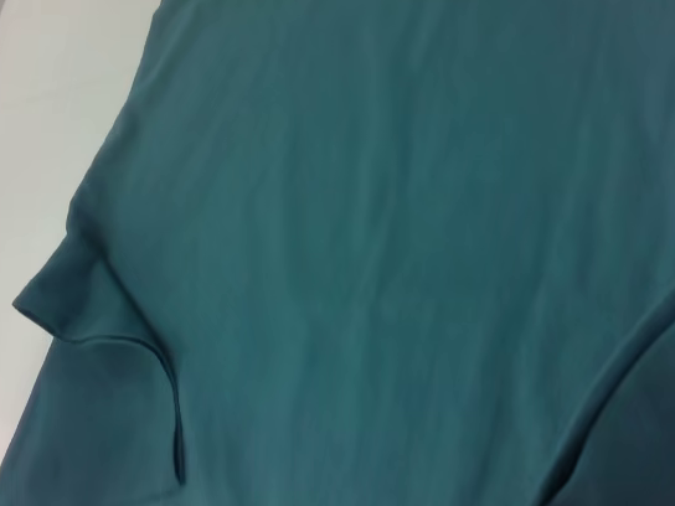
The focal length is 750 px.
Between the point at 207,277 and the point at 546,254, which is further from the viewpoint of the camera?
the point at 207,277

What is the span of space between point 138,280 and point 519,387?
0.27 m

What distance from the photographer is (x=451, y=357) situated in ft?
1.01

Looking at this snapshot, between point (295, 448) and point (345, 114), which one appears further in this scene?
point (345, 114)

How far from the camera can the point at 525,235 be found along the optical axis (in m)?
0.31

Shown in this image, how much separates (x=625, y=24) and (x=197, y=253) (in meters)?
0.26

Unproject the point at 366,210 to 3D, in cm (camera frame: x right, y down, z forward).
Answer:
(1.4, -2.1, 36.7)

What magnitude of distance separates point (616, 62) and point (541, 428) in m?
0.15

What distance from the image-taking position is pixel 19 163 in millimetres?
646

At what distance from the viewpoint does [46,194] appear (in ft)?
1.95

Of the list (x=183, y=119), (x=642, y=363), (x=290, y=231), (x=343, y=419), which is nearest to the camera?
(x=642, y=363)

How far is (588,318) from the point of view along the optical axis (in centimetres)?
27.8

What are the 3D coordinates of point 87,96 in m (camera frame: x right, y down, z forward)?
(-0.200, -0.126, 0.603)

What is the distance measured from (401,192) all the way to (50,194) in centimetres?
34.5

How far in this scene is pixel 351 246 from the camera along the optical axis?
14.37 inches

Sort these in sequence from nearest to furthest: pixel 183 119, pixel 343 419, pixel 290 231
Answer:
pixel 343 419
pixel 290 231
pixel 183 119

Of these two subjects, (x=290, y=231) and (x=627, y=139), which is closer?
(x=627, y=139)

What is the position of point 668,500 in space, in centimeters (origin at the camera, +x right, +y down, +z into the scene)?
(10.5, 7.8, 24.1)

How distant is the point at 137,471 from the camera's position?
406mm

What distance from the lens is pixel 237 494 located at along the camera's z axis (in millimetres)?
358

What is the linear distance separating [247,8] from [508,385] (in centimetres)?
32.0

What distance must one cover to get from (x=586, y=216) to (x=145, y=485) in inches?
10.34

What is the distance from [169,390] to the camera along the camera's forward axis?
411mm
